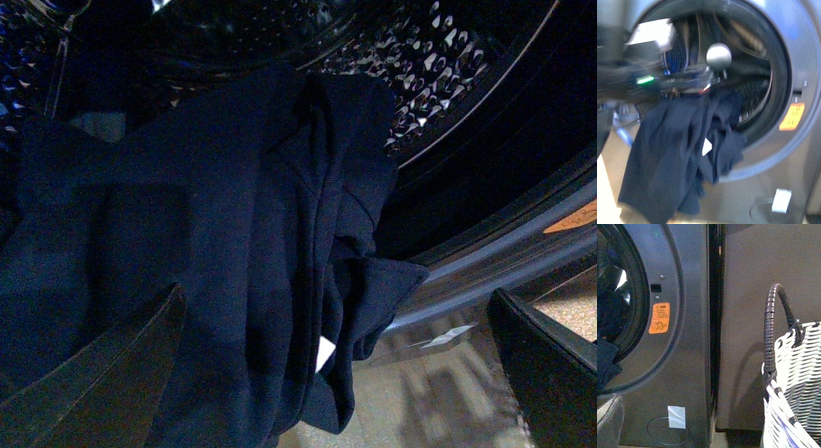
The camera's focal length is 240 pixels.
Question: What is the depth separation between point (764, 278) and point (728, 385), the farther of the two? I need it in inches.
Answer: 5 in.

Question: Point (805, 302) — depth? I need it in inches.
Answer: 17 in.

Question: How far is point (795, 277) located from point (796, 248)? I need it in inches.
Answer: 2 in.

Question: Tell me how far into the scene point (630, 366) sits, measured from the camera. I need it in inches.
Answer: 20 in.

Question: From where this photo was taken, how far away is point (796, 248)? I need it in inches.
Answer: 15 in.

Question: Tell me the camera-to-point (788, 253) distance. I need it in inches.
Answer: 15 in.

